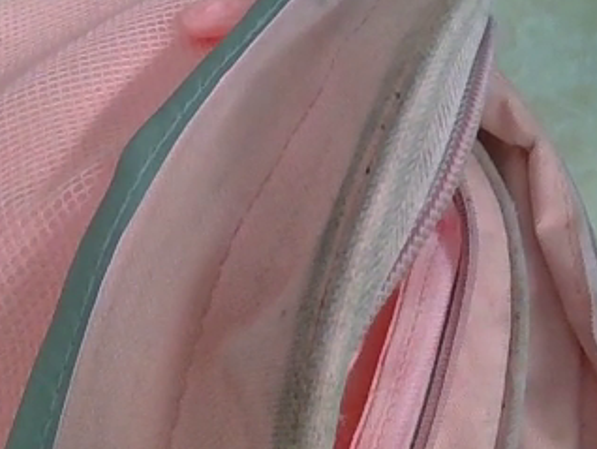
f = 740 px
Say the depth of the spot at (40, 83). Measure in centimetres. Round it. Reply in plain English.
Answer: The z-distance from the camera to the spot at (40, 83) is 19 centimetres.
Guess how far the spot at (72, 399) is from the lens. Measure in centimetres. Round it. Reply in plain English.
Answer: The spot at (72, 399) sits 15 centimetres from the camera.
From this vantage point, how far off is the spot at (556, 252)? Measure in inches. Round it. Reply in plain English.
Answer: Relative to the camera, the spot at (556, 252) sits at a depth of 9 inches.
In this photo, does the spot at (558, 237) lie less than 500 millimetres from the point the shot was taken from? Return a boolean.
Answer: True
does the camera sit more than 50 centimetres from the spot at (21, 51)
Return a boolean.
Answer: False
